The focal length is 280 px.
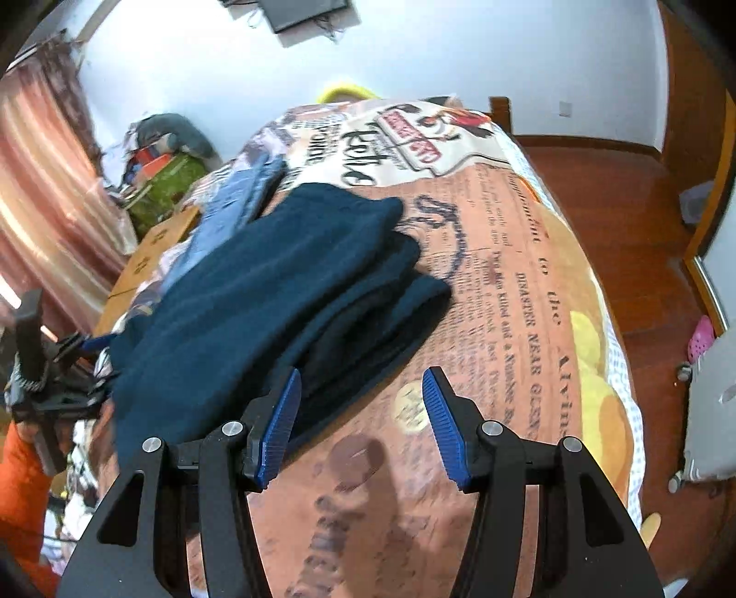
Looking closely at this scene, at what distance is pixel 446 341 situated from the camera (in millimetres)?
223

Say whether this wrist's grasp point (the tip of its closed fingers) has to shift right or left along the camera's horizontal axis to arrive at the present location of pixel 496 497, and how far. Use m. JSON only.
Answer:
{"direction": "right", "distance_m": 0.030}

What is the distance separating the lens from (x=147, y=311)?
1.496 ft

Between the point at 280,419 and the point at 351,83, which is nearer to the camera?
the point at 280,419

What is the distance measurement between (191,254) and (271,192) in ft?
0.587

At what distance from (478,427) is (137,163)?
2.020 meters

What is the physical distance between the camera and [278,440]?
0.078m

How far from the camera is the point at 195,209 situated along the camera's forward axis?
2.653 ft

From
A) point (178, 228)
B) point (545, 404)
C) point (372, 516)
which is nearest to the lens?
point (372, 516)

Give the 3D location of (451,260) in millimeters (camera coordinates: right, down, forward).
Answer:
(93, -45, 272)

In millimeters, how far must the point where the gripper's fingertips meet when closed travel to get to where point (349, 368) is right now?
59

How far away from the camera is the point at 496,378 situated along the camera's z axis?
18.9 cm

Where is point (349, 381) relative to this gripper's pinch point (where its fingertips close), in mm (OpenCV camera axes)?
(-8, 16, 60)

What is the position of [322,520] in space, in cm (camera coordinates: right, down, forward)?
(-2.4, 13.9, 14.4)

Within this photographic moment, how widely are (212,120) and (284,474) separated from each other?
1861mm

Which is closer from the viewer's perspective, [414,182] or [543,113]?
[414,182]

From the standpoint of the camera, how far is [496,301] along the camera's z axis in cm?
23.0

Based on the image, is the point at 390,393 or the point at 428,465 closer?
the point at 428,465

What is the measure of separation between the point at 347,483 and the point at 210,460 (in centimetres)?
13.4

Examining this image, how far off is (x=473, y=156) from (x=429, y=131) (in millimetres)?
139

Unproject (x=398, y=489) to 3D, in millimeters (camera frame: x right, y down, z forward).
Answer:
(25, 120, 155)

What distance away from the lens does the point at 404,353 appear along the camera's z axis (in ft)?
0.711

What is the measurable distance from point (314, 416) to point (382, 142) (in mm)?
492

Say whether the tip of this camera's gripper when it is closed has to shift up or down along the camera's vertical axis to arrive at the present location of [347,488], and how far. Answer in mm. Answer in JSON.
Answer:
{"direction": "down", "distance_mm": 85}

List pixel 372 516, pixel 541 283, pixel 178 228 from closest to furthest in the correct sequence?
pixel 372 516, pixel 541 283, pixel 178 228

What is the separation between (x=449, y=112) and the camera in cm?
45.5

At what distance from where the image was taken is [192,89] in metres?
1.086
